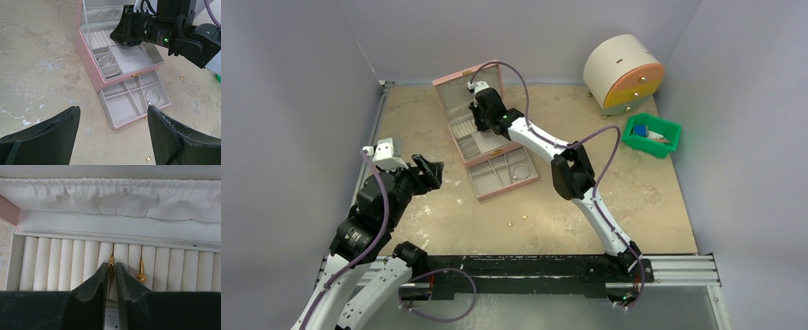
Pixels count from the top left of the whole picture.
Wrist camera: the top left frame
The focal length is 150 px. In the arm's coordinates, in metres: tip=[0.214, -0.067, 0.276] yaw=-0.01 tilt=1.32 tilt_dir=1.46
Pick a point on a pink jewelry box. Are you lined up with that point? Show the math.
Pink jewelry box: at (88, 61)
Going straight down, the gripper lands at: (77, 138)
Offset right in the image: about -0.003 m
Offset up in the image: about 0.199 m
Image right, in the arm's axes = (cos(yaw), sin(yaw)) = (cos(-0.01), sin(-0.01)) = (1.000, -0.010)
Image up, in the arm's axes = (-sin(yaw), cos(yaw)) = (0.010, 1.000)
Move = offset right * image right + offset up * image up = -0.003 * (1.000, -0.010) + 0.199 * (0.010, 1.000) = (-0.001, 0.199) m
New position = tip + move = (0.214, -0.067) + (-0.001, 0.199) = (0.213, 0.132) m
Length of the move = sqrt((-0.001)^2 + 0.199^2) = 0.199 m
Lined up (within 0.02 m)? 0.199 >= 0.02, so no
